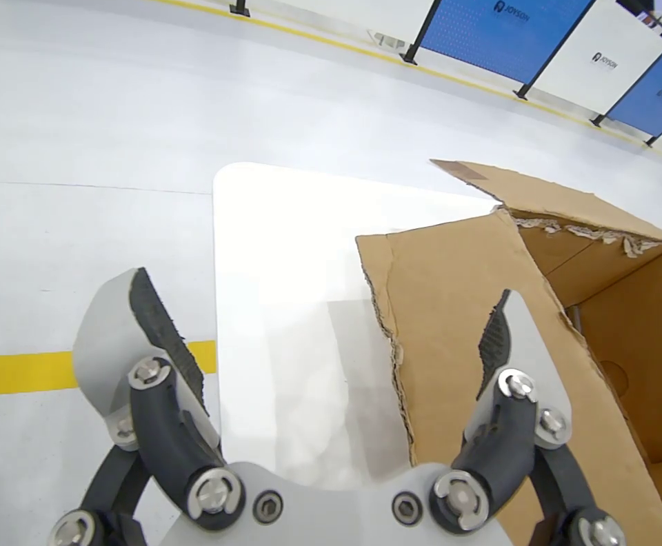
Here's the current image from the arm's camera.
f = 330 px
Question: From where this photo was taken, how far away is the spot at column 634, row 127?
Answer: approx. 4.23 m

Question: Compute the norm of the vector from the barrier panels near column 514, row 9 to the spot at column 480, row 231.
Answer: approx. 3.52 m

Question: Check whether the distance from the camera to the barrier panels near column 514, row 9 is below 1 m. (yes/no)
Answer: no

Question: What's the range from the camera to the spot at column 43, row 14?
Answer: approx. 1.54 m

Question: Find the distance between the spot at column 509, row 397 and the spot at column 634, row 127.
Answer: approx. 6.18 m

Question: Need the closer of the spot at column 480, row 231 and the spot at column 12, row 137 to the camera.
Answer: the spot at column 480, row 231

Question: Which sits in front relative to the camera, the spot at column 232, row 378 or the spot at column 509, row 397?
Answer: the spot at column 509, row 397

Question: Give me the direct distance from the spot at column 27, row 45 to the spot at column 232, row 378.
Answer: approx. 2.02 m

